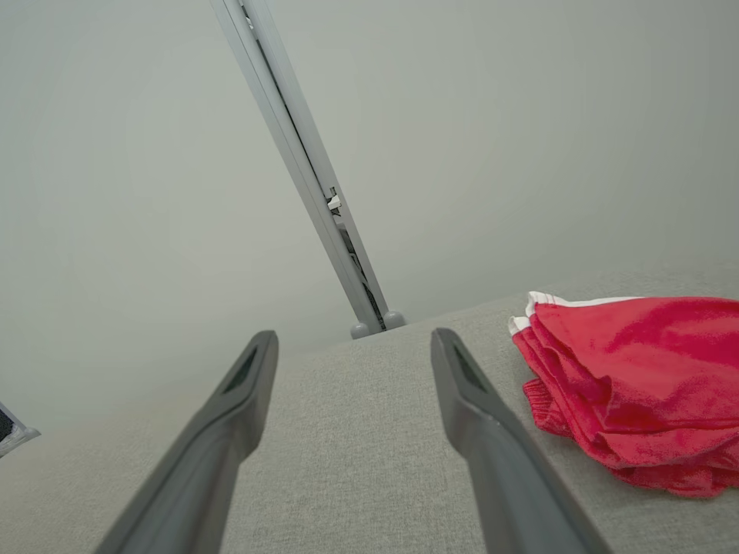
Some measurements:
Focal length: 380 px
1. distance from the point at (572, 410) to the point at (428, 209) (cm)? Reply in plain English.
Taking depth into account, the point at (572, 410) and the point at (428, 209) are 45.1 cm apart.
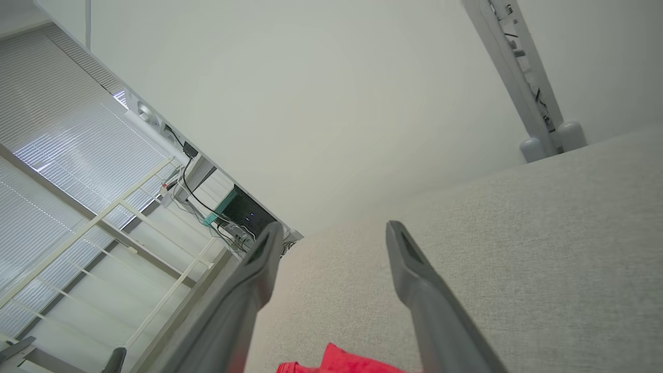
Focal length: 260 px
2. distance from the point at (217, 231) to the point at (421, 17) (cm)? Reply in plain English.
Taking depth into account, the point at (217, 231) and the point at (421, 17) are 154.1 cm apart.
